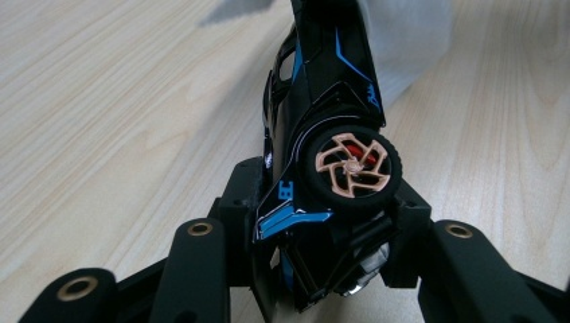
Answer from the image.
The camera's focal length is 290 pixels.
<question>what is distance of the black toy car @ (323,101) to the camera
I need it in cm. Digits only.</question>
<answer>8.2</answer>
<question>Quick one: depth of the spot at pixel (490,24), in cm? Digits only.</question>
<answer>19.1</answer>
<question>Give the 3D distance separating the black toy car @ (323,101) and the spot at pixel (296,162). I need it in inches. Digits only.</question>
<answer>0.8</answer>
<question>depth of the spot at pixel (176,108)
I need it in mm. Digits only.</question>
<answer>168</answer>
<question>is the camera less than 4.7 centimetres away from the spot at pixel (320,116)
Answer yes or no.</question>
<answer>No</answer>
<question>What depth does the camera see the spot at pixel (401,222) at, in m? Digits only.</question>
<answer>0.072</answer>
